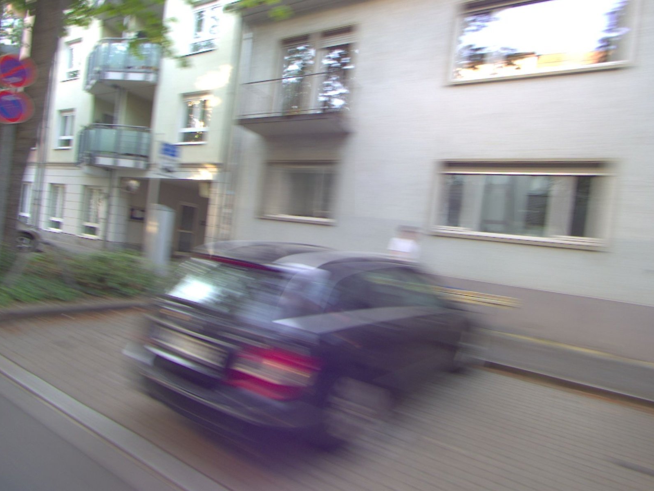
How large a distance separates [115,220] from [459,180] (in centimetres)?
1230

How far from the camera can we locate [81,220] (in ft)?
54.0

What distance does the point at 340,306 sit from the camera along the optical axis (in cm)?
295

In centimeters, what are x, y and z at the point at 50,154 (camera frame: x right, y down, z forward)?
(-1198, -380, 1790)

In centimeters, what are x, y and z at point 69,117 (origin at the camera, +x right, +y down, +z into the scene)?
(-1094, -521, 1759)

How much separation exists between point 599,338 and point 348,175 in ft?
19.8

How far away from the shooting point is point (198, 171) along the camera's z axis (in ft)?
41.5

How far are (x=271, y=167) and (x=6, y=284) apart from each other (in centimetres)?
682

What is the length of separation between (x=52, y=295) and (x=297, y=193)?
8791 millimetres

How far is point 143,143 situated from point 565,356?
1346 cm

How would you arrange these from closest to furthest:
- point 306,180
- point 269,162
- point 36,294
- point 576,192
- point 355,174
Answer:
point 36,294 → point 355,174 → point 269,162 → point 576,192 → point 306,180

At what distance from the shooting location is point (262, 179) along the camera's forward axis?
36.9 feet

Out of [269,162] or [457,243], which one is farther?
[269,162]

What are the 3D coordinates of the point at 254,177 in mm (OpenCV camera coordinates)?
(-2006, -1832, 11411)

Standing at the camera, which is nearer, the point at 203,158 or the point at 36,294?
the point at 36,294

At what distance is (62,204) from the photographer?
57.7 ft

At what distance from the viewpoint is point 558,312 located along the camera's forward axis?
7.14m

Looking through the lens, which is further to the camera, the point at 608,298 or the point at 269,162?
the point at 269,162

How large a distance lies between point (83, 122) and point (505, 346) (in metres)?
17.5

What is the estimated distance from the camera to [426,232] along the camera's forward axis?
8624 millimetres

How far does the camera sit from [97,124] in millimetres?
16550

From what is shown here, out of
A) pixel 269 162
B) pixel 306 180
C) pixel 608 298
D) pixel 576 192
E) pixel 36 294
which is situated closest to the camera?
pixel 36 294

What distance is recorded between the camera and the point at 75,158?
16.8 meters
